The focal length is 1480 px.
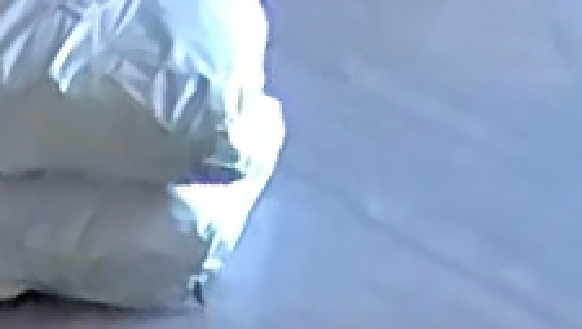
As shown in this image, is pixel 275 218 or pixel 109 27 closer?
pixel 109 27

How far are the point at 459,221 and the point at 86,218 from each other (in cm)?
50.8

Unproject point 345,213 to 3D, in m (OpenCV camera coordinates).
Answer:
(0.066, 0.060, 1.804)

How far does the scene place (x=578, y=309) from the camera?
1.564 meters

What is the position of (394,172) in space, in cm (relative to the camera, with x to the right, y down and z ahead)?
(13.3, 1.0, 190.4)

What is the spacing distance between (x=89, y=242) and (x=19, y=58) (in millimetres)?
196

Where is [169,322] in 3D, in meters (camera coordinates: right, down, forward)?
(-0.125, 0.163, 1.528)

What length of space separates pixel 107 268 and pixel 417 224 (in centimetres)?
43.2

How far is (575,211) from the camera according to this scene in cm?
186.3

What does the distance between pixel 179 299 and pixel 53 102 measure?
24.7 cm

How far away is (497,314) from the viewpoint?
1.566 meters

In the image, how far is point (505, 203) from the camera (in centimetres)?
187.9

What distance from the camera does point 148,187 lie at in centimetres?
148.1

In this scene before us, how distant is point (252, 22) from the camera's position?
5.241 feet

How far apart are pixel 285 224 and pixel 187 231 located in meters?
0.267

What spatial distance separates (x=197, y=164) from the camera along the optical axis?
4.819 ft

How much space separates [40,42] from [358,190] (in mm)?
519

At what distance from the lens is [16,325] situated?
1.514 meters

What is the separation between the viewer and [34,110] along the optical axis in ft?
4.820
